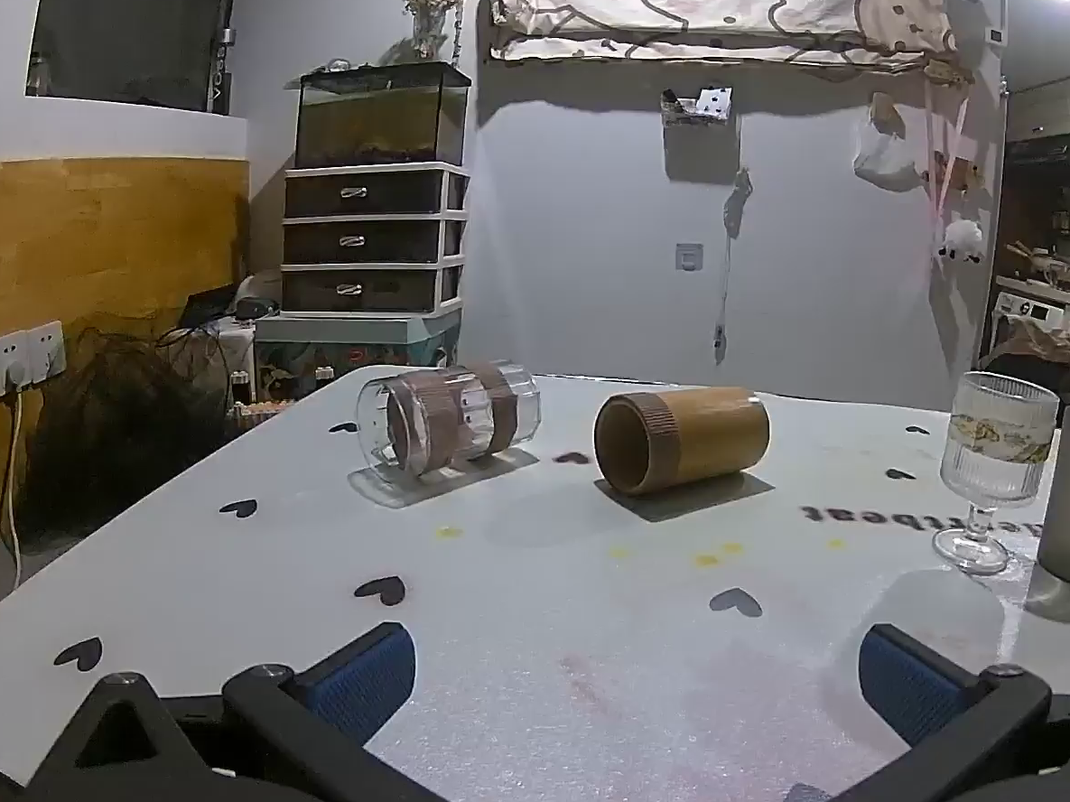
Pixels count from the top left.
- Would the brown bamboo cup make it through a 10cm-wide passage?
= Yes.
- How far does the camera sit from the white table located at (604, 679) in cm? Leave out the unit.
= 29.3
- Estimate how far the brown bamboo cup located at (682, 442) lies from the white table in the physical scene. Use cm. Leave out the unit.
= 21.3
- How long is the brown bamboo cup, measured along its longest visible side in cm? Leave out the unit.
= 13.6
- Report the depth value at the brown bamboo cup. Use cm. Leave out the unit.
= 46.7
